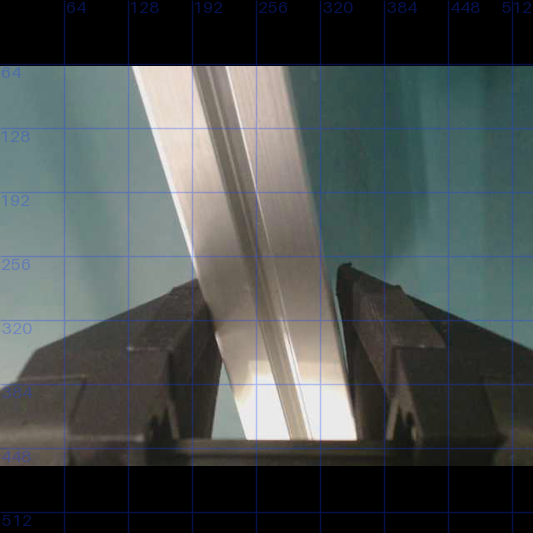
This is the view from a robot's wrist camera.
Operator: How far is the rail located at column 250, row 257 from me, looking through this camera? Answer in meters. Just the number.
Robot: 0.123
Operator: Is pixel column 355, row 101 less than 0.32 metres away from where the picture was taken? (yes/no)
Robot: Yes.
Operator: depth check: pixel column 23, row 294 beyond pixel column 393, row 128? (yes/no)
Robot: Yes.
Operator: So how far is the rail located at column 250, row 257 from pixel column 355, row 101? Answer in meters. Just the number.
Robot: 0.120
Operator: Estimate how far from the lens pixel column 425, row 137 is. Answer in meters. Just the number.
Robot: 0.223
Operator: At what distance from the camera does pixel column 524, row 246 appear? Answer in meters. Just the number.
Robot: 0.239
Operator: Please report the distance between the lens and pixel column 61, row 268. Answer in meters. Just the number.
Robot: 0.256
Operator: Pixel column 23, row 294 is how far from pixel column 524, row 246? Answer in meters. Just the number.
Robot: 0.233
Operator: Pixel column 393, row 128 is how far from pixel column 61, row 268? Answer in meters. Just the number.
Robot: 0.163
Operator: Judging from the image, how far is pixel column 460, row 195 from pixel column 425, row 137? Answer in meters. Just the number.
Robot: 0.030
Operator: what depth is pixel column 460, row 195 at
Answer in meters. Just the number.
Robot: 0.232
